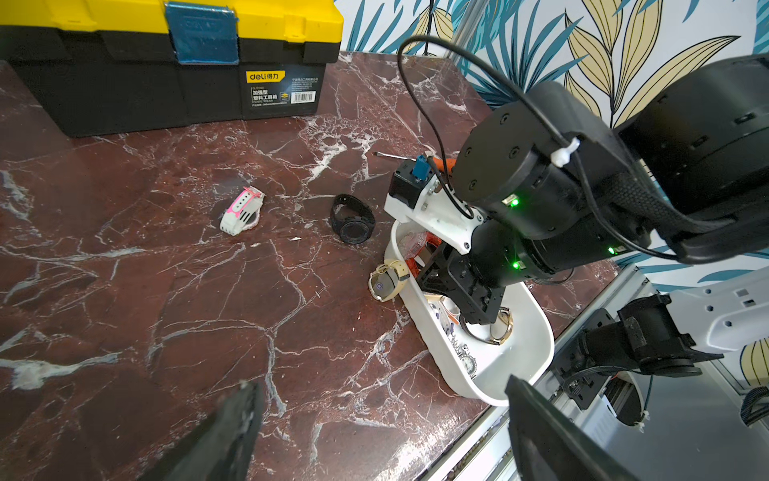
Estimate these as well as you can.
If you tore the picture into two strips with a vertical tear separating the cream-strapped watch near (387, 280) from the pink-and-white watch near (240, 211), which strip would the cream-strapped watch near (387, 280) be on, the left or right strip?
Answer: right
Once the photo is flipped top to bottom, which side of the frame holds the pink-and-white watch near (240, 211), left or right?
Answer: left
